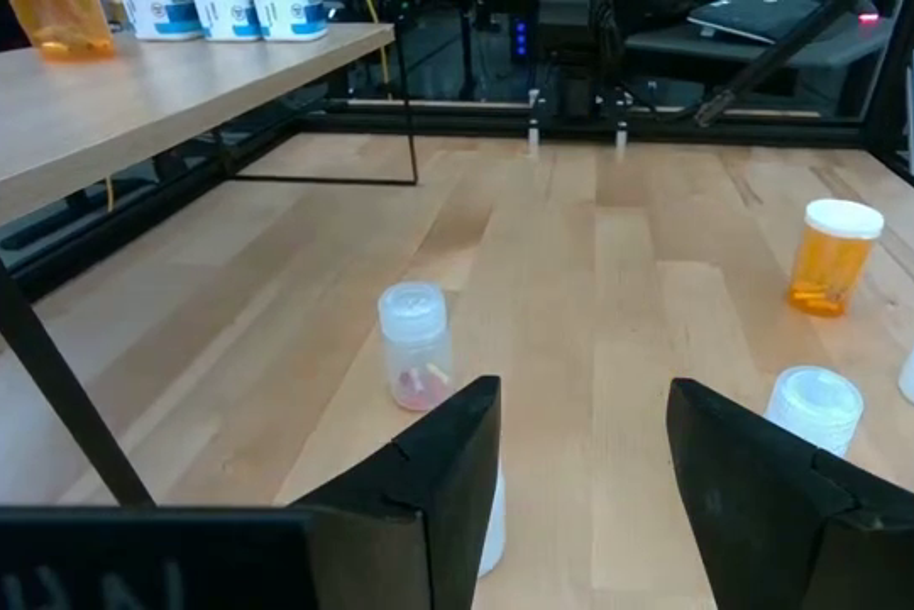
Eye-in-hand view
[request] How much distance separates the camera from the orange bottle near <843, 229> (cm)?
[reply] 33.0
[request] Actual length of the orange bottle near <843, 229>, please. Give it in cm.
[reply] 7.5
